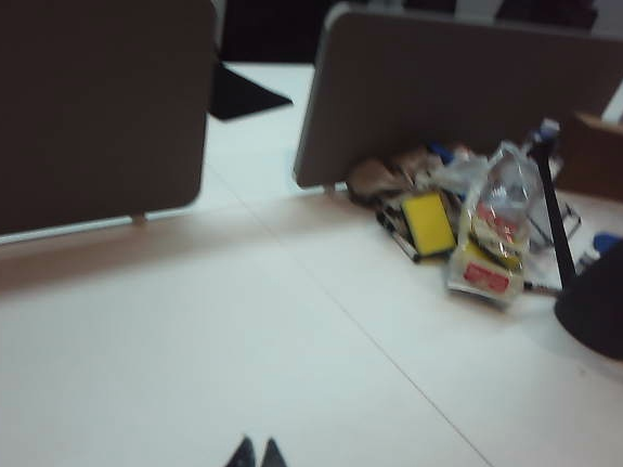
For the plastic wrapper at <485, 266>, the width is 12.5 centimetres.
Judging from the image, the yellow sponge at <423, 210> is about 10.9 centimetres long.
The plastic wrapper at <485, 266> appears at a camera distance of 80.7 centimetres.
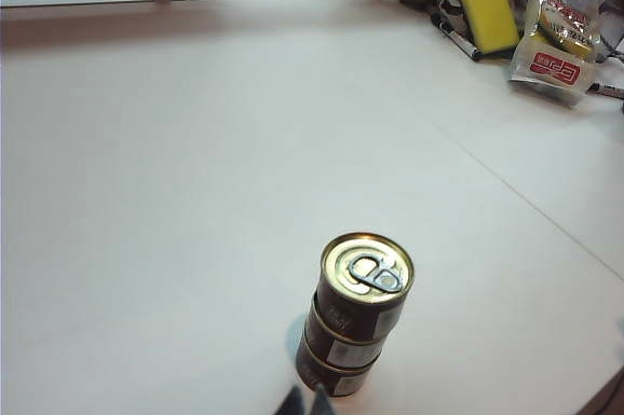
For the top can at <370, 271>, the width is 5.3 centimetres.
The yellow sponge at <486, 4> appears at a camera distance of 80.7 centimetres.
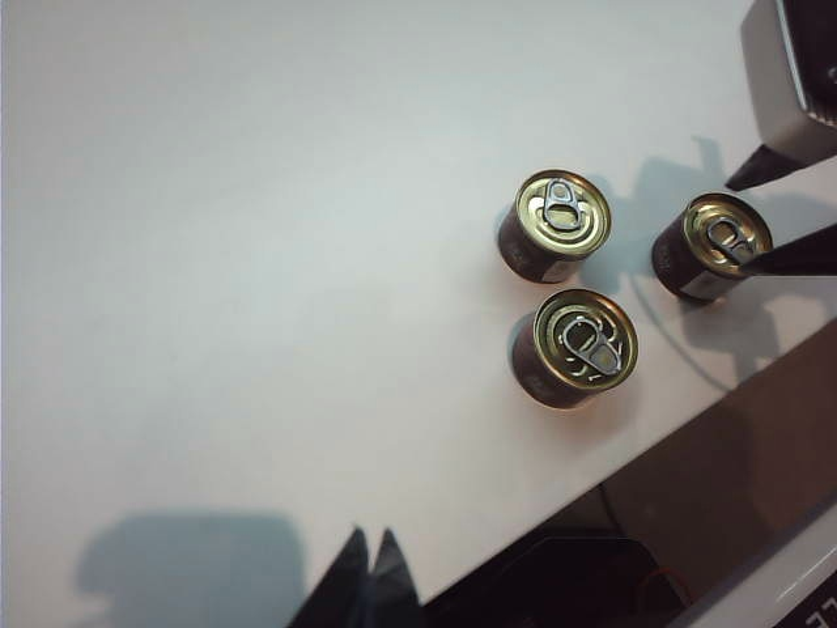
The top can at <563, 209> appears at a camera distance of 32.1 centimetres.
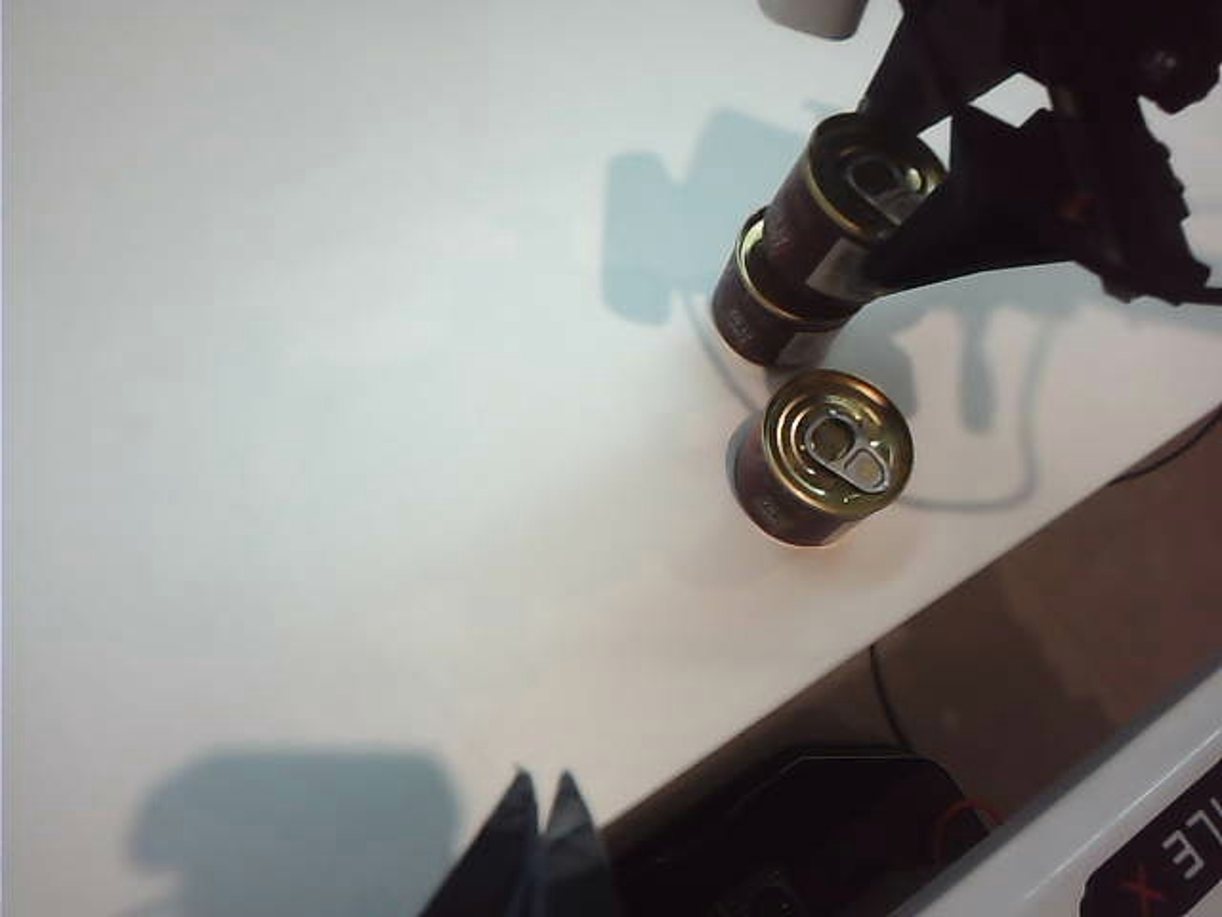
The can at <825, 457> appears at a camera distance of 29.1 centimetres.
